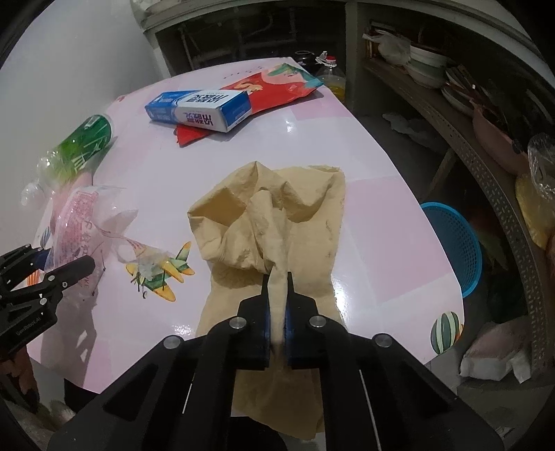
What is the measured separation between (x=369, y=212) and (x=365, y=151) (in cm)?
7.4

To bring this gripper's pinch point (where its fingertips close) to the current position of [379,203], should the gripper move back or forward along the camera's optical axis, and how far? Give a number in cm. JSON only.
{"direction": "forward", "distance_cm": 2.3}

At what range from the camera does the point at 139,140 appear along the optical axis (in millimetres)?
258

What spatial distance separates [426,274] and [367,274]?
0.150 ft

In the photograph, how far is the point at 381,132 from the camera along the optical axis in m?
0.905

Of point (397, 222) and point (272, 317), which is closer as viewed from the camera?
point (272, 317)

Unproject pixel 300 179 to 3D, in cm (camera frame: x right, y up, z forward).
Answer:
(1.8, 3.6, 15.3)

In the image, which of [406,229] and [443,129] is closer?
[406,229]

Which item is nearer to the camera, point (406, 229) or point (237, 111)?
point (406, 229)

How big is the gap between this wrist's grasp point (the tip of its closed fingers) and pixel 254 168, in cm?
7.6

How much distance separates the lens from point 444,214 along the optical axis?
0.439 metres

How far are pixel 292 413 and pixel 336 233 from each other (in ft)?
0.381

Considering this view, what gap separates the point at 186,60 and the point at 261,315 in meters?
1.675

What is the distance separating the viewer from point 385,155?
17.9 centimetres

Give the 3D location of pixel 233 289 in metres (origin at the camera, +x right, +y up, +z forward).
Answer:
(-0.026, -0.038, 0.129)

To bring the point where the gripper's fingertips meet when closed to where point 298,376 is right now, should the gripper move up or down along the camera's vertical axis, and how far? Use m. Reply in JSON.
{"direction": "down", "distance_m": 0.038}

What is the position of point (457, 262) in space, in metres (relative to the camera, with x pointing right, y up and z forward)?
(0.505, -0.092, 0.429)

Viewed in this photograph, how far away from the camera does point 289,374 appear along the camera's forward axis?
0.292ft

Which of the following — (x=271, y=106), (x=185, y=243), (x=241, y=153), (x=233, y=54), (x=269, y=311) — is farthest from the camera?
(x=233, y=54)

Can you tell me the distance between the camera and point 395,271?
124 mm

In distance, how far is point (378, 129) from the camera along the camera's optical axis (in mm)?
916

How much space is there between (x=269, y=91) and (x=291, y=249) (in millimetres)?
245

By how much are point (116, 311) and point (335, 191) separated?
202mm

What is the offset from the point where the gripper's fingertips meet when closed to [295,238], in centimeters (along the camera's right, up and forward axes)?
(1.2, 3.0, 0.9)

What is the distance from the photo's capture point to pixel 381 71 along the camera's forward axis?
619 mm

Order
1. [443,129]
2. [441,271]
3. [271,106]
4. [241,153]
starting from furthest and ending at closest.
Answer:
[443,129], [271,106], [241,153], [441,271]

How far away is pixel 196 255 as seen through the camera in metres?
0.148
